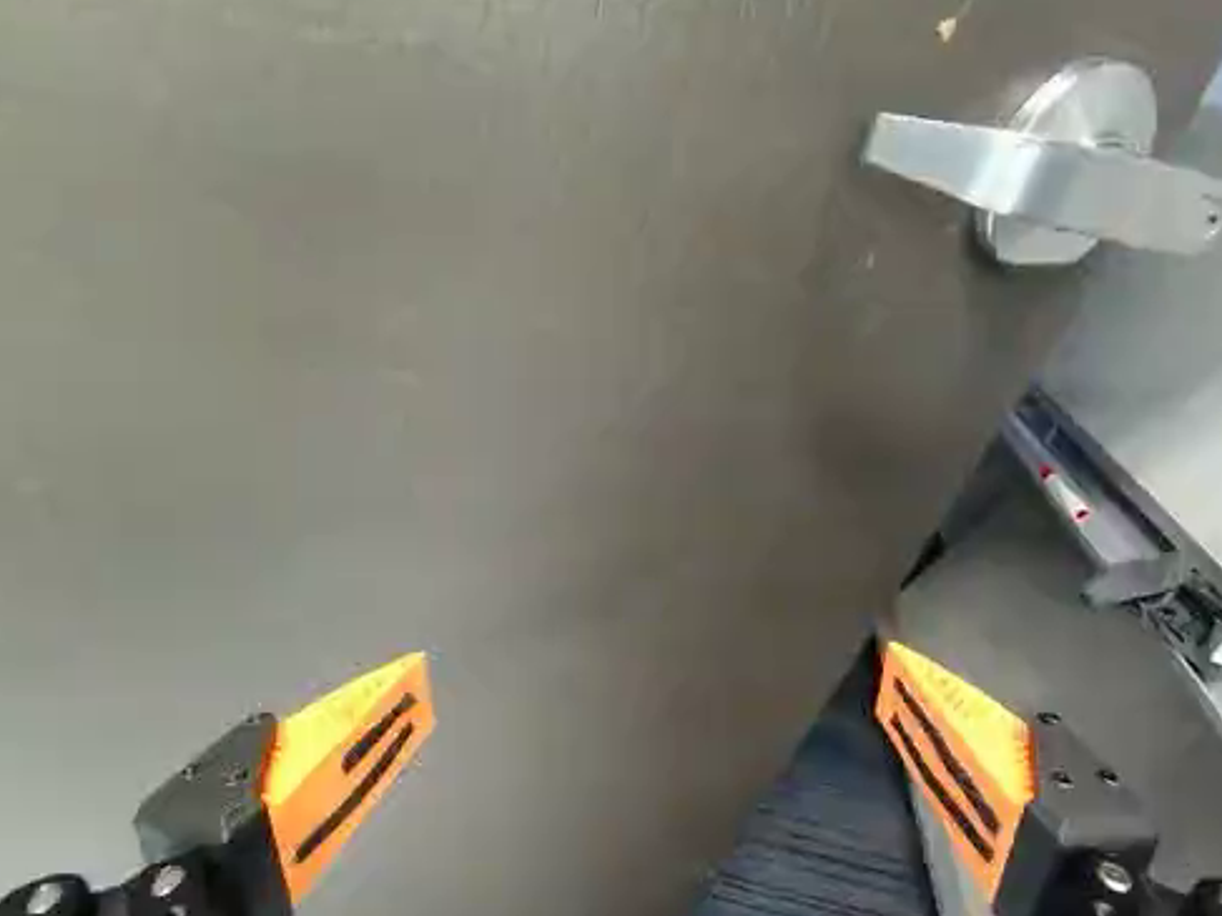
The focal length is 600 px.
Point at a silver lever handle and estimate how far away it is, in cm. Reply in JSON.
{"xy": [1065, 181], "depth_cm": 20.6}
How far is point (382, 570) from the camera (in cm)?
28.8
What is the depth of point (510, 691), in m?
0.376
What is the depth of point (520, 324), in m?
0.240
